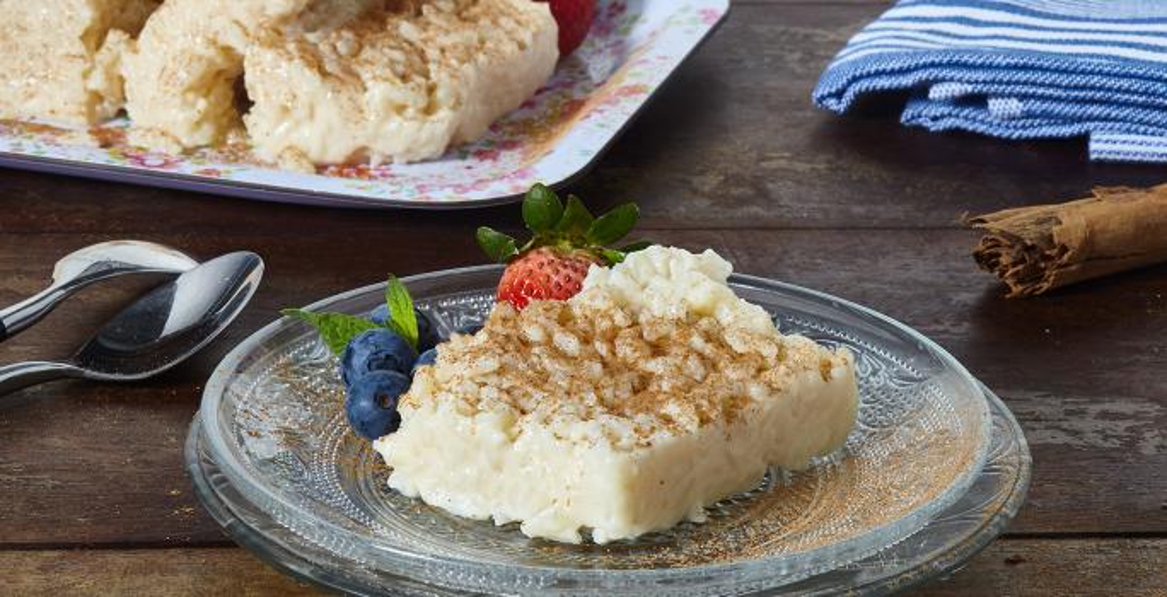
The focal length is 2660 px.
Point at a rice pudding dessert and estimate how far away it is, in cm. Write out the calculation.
Position in the image: (620, 406)
Edges: (374, 447), (852, 362)
Size in the image = √((852 - 374)² + (447 - 362)²) = 485 px
Physical size ≈ 10.4 cm
Distance = focal length × physical size / size in the image = 2660 × 10.4 / 485 = 57.0 cm
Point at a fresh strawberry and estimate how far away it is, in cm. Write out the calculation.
Position in the image: (557, 246)
Edges: (499, 284), (638, 214)
Size in the image = √((638 - 499)² + (284 - 214)²) = 156 px
Physical size ≈ 3.8 cm
Distance = focal length × physical size / size in the image = 2660 × 3.8 / 156 = 64.8 cm
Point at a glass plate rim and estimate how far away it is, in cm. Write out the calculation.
Position in the image: (548, 572)
Edges: (214, 442), (978, 469)
Size in the image = √((978 - 214)² + (469 - 442)²) = 764 px
Physical size ≈ 15.5 cm
Distance = focal length × physical size / size in the image = 2660 × 15.5 / 764 = 54.0 cm
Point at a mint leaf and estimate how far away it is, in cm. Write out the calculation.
Position in the image: (333, 326)
Edges: (282, 312), (379, 326)
Size in the image = √((379 - 282)² + (326 - 312)²) = 98 px
Physical size ≈ 2.3 cm
Distance = focal length × physical size / size in the image = 2660 × 2.3 / 98 = 62.4 cm
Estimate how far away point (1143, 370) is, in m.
0.684
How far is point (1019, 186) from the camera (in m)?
0.837
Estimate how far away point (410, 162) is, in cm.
82.8
